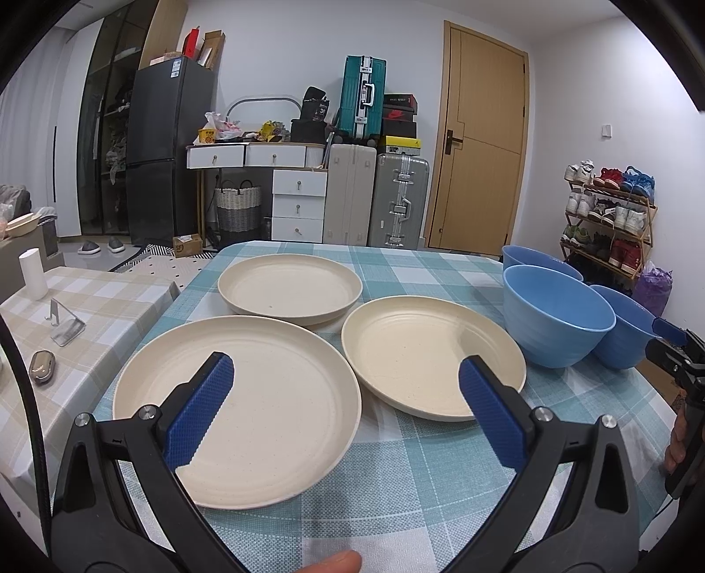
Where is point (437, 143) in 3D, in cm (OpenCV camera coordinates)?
(91.0, -128.5, 232.4)

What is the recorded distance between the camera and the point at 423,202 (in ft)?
6.491

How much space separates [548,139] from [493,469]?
316.7cm

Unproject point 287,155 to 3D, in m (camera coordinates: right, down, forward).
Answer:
(-0.433, -0.886, 1.847)

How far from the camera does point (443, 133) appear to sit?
7.519 ft

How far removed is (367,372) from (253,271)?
29.6 centimetres

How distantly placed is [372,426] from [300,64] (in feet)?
8.786

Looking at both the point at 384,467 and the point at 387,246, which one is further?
the point at 387,246

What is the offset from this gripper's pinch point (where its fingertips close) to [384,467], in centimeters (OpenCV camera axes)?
(3.3, 12.4, 4.8)

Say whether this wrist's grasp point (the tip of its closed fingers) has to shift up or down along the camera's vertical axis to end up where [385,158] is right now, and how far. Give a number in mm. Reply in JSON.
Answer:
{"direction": "up", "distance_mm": 890}

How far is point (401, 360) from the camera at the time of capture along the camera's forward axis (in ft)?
0.999

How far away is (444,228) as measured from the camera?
2.701 metres

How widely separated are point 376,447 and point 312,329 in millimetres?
188

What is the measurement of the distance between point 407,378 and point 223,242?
2.185 m

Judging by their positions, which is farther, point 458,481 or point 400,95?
point 400,95

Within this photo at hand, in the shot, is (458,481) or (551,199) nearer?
(458,481)

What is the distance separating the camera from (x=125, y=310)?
47.3 cm

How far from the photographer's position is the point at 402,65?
6.368 ft

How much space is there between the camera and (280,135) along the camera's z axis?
186.8 centimetres

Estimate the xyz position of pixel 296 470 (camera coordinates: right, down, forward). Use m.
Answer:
(-0.037, 0.149, 0.163)

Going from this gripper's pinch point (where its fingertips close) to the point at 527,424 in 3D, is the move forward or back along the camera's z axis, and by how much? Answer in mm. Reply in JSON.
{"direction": "back", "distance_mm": 74}

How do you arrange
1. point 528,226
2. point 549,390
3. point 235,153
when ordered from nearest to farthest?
point 549,390, point 235,153, point 528,226

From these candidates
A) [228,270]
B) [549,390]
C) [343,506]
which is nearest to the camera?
[343,506]

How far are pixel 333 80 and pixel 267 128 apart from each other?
0.788 m

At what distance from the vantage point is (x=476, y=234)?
2.725m

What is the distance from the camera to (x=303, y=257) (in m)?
0.530

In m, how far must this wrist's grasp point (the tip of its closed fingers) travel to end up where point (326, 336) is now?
0.225
